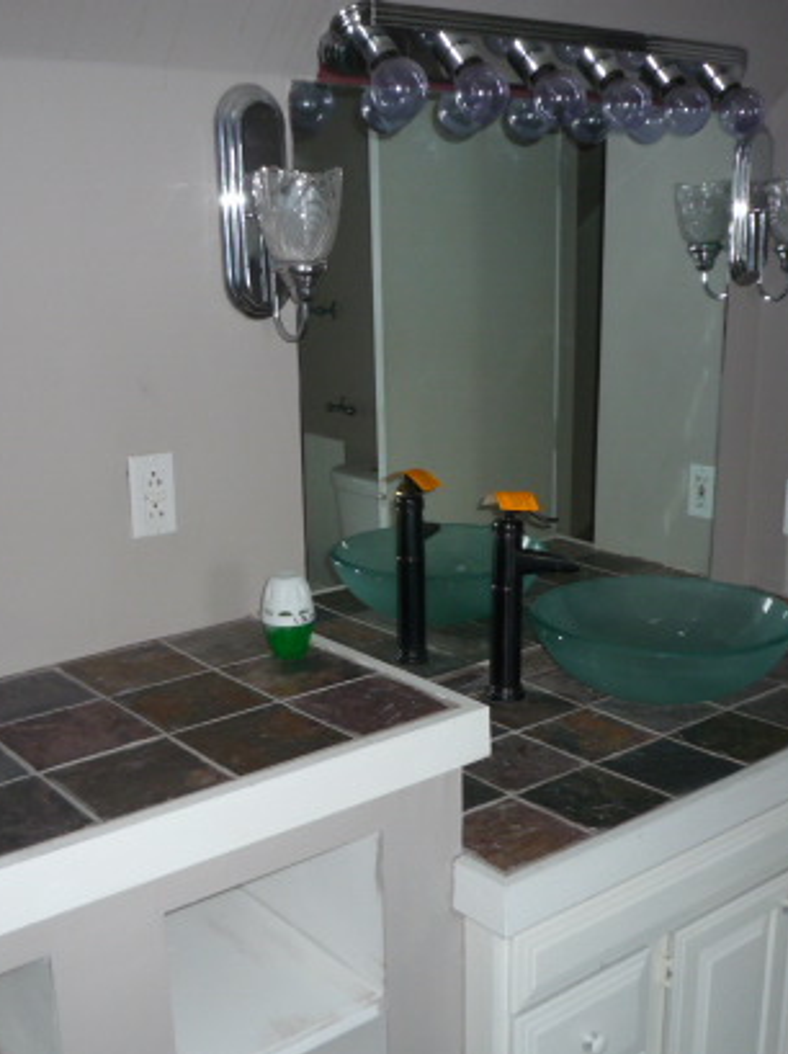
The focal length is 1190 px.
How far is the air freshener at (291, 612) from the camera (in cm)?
164.8
